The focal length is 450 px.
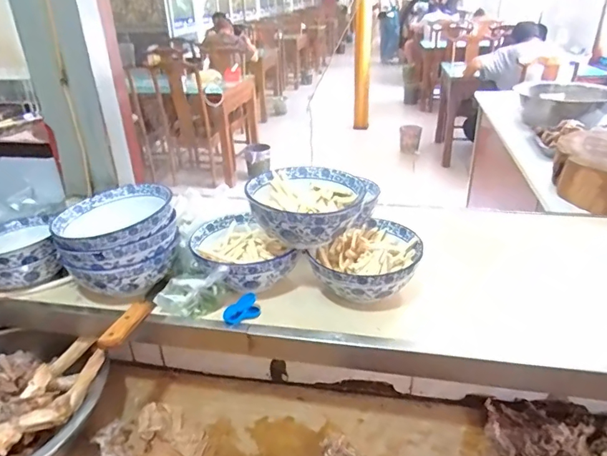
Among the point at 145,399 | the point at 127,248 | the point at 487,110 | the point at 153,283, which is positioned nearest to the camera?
the point at 127,248

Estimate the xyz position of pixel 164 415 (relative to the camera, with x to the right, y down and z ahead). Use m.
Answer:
(-0.242, 0.325, 0.791)

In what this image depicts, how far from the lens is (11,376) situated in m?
0.761

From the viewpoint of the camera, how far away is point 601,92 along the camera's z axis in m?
1.657

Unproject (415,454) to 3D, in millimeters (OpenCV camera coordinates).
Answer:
(182, 368, 738)

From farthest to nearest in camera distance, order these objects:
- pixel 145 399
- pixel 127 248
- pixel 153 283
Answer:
1. pixel 145 399
2. pixel 153 283
3. pixel 127 248

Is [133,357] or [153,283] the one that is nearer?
[153,283]

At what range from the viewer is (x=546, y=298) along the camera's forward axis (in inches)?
39.41

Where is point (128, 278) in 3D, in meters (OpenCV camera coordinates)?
(-0.280, 0.082, 0.729)

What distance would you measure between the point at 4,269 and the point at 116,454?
0.354m

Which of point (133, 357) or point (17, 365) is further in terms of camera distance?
point (133, 357)

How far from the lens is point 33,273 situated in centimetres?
78.7

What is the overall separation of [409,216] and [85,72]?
0.799 meters

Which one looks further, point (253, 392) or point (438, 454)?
point (253, 392)

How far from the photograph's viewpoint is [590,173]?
1.071 m

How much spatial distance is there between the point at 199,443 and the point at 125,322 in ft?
0.797

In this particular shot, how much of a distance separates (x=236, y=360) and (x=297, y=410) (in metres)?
0.165

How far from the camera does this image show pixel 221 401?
0.834 m

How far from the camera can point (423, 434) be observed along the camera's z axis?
2.492 feet

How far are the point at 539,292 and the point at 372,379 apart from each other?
45.8 centimetres

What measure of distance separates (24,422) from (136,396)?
0.655 ft

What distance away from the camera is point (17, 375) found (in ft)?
2.521

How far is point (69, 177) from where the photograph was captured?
86.5cm
